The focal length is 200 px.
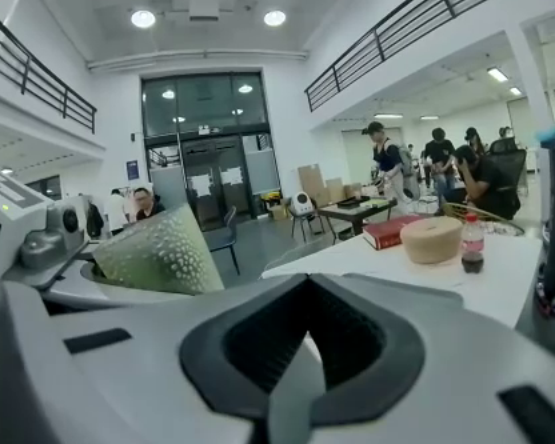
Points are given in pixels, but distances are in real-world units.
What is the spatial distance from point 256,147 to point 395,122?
4634 mm

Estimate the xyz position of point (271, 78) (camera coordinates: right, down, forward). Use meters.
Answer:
(-0.292, -4.184, 5.005)

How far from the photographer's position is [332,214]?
1939 millimetres

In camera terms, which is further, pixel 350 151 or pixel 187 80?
pixel 350 151

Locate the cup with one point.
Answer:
[158,252]

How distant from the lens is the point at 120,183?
443.9 cm

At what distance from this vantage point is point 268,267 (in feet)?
8.780

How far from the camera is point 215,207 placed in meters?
5.499

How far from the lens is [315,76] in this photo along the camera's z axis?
4776 millimetres

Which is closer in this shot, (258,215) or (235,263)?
(235,263)

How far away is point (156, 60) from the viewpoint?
395.1 centimetres

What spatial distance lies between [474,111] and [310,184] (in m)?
5.272

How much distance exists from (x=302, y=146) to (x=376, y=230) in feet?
17.473

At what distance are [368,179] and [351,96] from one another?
3408mm

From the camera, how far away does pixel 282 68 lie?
16.477 feet

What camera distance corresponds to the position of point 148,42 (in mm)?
3405

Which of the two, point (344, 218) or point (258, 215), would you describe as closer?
point (344, 218)

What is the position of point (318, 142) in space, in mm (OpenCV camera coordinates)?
(1213, -2418, 5702)
